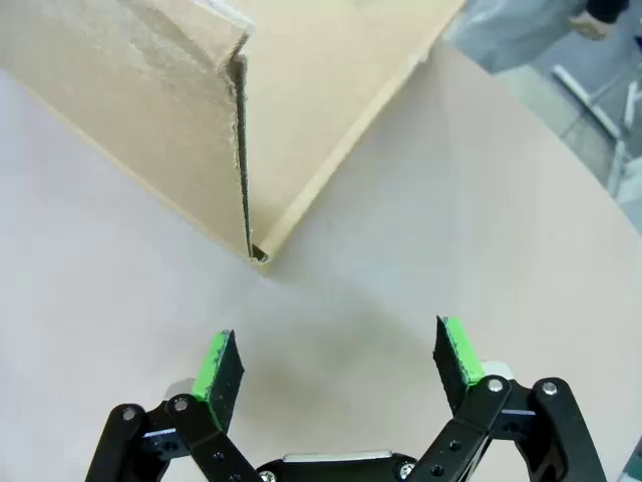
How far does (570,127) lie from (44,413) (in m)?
1.904

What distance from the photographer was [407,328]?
254 mm

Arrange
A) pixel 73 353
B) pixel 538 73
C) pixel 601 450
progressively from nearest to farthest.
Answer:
pixel 73 353
pixel 601 450
pixel 538 73

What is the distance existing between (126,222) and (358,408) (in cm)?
21.4

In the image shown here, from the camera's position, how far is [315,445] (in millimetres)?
238

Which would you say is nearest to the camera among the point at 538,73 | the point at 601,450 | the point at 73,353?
the point at 73,353

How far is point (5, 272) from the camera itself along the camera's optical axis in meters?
0.220

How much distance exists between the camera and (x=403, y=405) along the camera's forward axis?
0.813 feet

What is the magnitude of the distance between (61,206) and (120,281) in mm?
81

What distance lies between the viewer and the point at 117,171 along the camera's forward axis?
0.793 ft

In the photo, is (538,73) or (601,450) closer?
(601,450)

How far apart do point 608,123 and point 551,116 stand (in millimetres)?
467

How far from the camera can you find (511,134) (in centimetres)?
28.4

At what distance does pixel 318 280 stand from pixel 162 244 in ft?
0.371

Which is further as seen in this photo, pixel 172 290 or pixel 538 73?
pixel 538 73

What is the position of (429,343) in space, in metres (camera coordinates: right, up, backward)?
(0.079, -0.069, -0.255)

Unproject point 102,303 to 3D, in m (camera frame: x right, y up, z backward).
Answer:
(-0.159, -0.039, -0.231)

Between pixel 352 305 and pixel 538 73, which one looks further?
pixel 538 73

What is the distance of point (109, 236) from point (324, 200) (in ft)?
0.524

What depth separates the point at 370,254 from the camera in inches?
10.10

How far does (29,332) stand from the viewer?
21.9 cm

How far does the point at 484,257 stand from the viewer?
10.51 inches

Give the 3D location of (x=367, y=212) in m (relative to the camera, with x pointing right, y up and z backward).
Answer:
(0.033, 0.027, -0.259)
